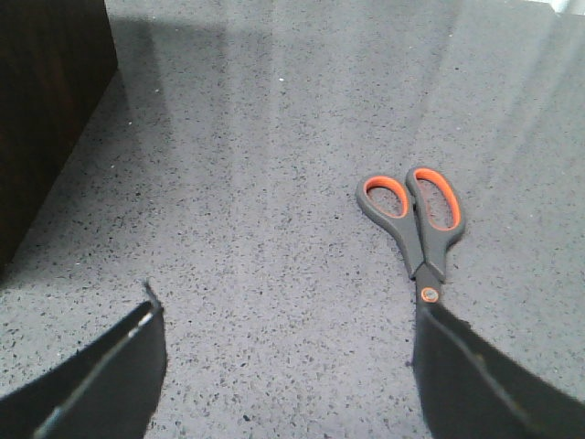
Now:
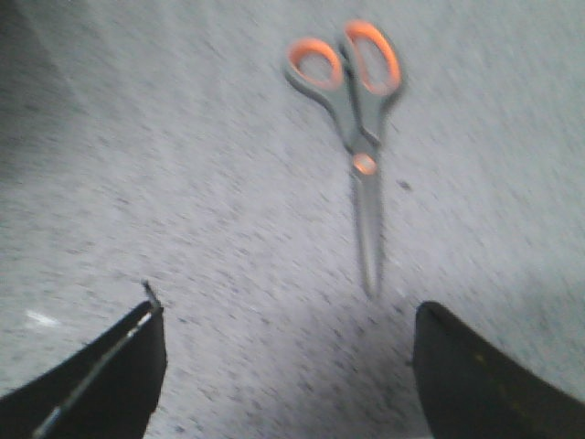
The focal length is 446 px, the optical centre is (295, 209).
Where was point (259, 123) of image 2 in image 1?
[332, 241]
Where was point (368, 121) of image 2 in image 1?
[433, 256]
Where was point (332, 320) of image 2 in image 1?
out of view
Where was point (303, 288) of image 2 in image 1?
[363, 406]
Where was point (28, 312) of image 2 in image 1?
hidden
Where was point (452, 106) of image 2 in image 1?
[509, 254]
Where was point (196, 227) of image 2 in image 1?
[267, 327]
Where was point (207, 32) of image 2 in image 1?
[293, 156]
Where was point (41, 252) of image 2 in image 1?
hidden
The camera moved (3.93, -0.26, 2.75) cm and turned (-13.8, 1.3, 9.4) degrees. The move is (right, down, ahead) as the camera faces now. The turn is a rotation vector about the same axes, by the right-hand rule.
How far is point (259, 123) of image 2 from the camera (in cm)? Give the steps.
Same point in image 1: (332, 241)
Lens distortion: small
Corrected for the turn = (332, 241) rotated by (13.8, -1.3, -9.4) degrees = (318, 128)
Disparity in x = 318 - 259 = 59 px
Pixels from centre = 318 - 295 = 23 px
Depth = (focal length × move right - pixels from centre × move ahead) / disparity = (446 × 3.93 - 23 × 2.75) / 59 = (1752.78 - 63.25) / 59 = 1689.53 / 59 = 28.6 cm
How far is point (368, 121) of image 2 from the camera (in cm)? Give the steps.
Same point in image 1: (433, 256)
Lens distortion: small
Corrected for the turn = (433, 256) rotated by (13.8, -1.3, -9.4) degrees = (420, 126)
Disparity in x = 420 - 368 = 52 px
Pixels from centre = 420 - 295 = 125 px
Depth = (focal length × move right - pixels from centre × move ahead) / disparity = (446 × 3.93 - 125 × 2.75) / 52 = (1752.78 - 343.75) / 52 = 1409.03 / 52 = 27.1 cm
